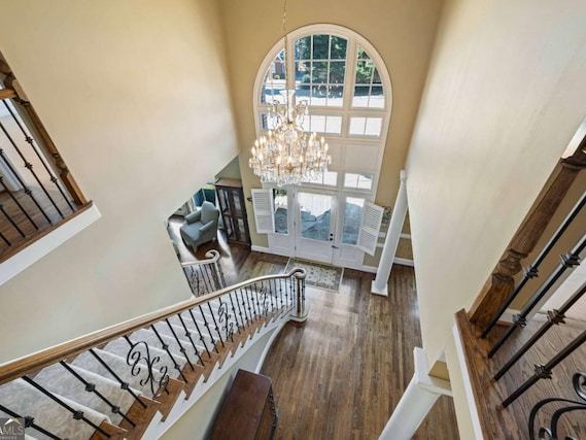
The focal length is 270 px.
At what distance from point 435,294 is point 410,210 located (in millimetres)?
1744

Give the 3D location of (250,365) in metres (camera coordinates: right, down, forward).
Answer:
(-0.62, 2.11, 3.89)

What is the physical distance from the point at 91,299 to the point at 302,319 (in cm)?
325

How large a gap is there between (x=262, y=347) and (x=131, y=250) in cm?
244

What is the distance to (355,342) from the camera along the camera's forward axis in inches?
178

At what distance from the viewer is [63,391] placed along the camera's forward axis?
1.84 m

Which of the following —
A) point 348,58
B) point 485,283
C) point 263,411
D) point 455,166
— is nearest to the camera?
point 485,283

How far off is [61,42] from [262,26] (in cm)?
288

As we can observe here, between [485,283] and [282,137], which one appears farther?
[282,137]

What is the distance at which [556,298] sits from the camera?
4.77ft

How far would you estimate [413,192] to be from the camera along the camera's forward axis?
11.9 ft

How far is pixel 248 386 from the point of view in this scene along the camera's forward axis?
10.3 feet

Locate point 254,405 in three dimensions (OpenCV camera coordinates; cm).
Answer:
(-42, 205, 297)

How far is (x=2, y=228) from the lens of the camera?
2022mm

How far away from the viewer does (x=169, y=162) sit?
345 centimetres

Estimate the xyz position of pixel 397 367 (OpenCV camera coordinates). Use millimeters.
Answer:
(1592, 2258, 4151)

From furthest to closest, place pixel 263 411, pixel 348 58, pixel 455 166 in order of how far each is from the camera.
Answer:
pixel 348 58, pixel 263 411, pixel 455 166

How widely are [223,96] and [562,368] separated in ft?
16.1

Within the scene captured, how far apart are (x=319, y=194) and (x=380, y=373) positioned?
333 centimetres

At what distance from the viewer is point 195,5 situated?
3544mm

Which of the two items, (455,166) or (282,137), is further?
(282,137)

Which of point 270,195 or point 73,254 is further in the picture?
point 270,195

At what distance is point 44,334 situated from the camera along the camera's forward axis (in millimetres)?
2255
